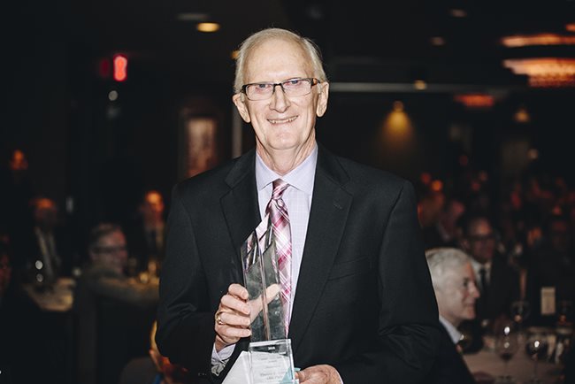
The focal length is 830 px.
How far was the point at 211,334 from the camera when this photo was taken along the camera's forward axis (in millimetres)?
1663

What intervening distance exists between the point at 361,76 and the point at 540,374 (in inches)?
436

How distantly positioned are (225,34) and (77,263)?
3586 mm

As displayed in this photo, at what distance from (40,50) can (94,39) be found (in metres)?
0.71

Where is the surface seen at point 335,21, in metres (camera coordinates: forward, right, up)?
(9.57, 0.56, 1.96)

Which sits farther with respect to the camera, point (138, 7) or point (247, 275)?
point (138, 7)

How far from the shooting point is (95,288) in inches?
220

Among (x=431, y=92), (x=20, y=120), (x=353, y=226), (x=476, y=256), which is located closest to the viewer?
(x=353, y=226)

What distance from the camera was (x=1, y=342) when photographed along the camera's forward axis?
3.21 metres

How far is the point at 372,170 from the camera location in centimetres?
183

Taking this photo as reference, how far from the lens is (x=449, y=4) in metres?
8.44

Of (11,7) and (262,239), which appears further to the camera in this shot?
(11,7)

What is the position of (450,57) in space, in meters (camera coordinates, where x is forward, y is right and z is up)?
(13.70, 2.69, 2.21)

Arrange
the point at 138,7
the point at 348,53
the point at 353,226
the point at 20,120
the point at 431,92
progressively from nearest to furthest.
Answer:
1. the point at 353,226
2. the point at 138,7
3. the point at 20,120
4. the point at 348,53
5. the point at 431,92

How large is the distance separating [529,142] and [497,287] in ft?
58.6

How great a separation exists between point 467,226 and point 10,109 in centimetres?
616

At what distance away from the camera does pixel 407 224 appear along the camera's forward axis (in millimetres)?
1769

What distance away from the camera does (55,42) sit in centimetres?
1071

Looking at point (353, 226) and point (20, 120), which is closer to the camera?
point (353, 226)

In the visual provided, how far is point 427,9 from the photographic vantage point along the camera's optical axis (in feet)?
28.6

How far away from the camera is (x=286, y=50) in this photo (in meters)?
1.73

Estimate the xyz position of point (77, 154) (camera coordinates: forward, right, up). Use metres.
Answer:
(11.23, -2.84, 0.51)

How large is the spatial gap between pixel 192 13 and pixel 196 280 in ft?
23.7
